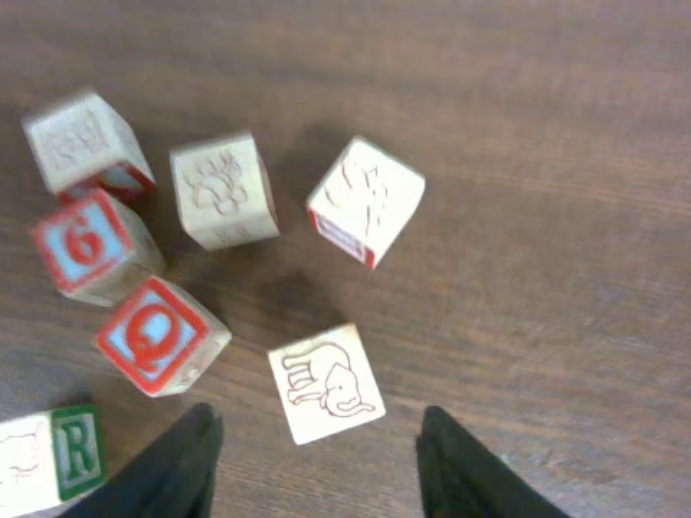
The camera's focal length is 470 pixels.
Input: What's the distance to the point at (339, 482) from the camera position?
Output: Around 17.4 cm.
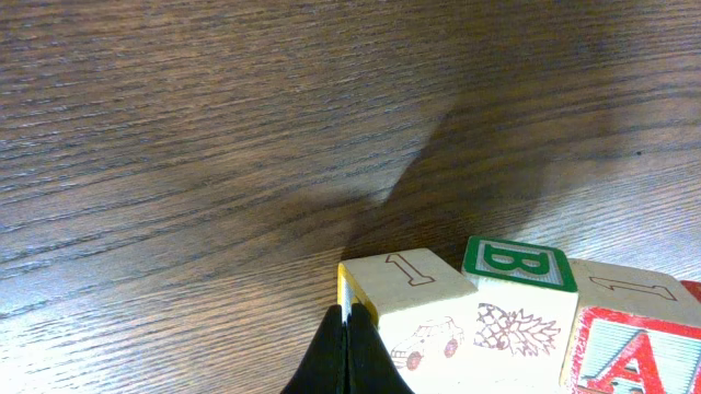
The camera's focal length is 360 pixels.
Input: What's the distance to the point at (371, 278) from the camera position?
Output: Around 9.8 cm.
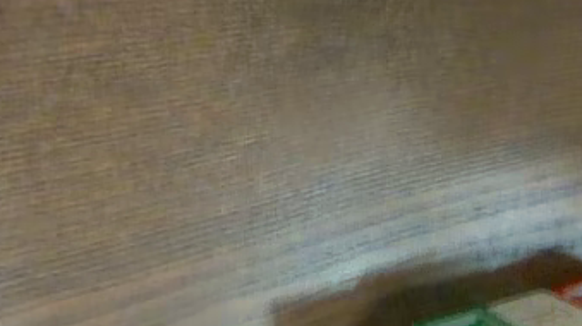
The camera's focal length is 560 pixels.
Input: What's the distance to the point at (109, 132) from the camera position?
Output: Around 14.1 cm.
